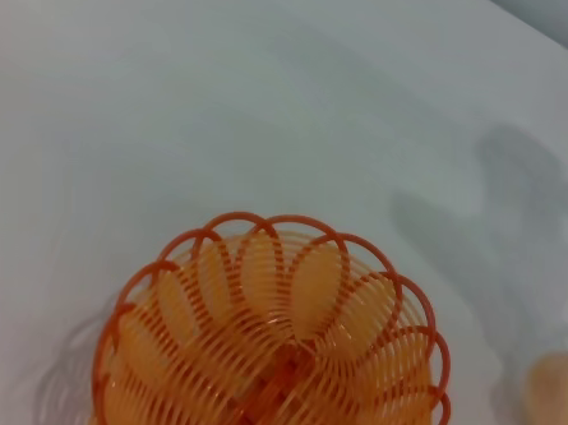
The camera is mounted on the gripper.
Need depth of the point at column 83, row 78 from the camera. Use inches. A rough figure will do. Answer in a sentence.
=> The range from the camera to the point at column 83, row 78 is 18 inches.
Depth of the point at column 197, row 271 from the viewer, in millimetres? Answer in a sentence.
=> The camera sees the point at column 197, row 271 at a depth of 331 millimetres.
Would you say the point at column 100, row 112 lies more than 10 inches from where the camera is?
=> Yep.
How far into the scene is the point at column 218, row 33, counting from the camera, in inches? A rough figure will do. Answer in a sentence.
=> The point at column 218, row 33 lies at roughly 22 inches from the camera.
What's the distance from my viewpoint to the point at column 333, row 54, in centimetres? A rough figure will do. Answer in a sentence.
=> Seen from the camera, the point at column 333, row 54 lies at a depth of 61 centimetres.
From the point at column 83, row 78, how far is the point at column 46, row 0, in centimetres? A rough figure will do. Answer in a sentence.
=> The estimated distance from the point at column 46, row 0 to the point at column 83, row 78 is 8 centimetres.
